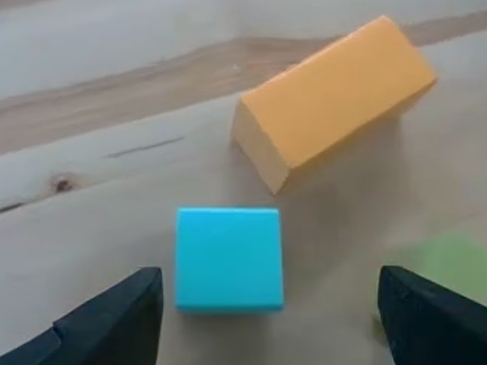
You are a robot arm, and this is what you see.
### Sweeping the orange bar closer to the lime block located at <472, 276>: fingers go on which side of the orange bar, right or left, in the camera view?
Left.

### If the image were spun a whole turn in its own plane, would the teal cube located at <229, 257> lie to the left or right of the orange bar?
Left.

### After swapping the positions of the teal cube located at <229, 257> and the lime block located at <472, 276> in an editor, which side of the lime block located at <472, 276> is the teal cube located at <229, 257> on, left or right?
Right.

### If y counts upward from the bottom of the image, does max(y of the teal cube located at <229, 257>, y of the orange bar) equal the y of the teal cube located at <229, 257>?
No.

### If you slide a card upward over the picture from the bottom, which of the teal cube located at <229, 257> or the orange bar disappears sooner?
The teal cube.

